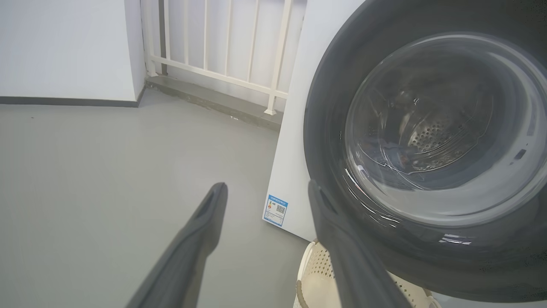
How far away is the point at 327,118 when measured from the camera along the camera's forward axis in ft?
1.533

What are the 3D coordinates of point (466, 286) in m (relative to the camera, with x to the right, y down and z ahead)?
(0.396, 0.250, 0.410)

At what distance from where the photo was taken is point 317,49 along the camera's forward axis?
1.411 feet

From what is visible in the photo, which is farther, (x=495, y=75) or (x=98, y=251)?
(x=98, y=251)

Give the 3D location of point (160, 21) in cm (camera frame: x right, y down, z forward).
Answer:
(-79.3, -100.0, 139.9)

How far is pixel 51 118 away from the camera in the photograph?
42.18 inches

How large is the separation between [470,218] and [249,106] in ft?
4.299

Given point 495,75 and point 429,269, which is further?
point 429,269

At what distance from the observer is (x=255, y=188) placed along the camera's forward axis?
89.7 centimetres

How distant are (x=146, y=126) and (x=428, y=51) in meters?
1.304

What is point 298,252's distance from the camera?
0.656 metres

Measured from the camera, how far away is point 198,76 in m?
1.582

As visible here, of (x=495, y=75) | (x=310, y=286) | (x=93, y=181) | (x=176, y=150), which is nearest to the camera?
(x=495, y=75)

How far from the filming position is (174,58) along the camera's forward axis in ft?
4.917

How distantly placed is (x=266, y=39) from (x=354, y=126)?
1023mm

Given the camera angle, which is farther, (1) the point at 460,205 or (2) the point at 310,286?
(2) the point at 310,286

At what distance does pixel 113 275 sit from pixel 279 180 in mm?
481

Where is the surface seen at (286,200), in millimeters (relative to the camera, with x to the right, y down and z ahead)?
(39, 109, 636)

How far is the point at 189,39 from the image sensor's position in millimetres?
1377

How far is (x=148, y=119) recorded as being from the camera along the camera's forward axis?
1273 mm

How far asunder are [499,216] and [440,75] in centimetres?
32.5

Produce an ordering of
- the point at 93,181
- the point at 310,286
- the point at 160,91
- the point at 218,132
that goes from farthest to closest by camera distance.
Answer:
the point at 160,91 → the point at 218,132 → the point at 93,181 → the point at 310,286

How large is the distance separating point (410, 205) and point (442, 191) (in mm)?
75
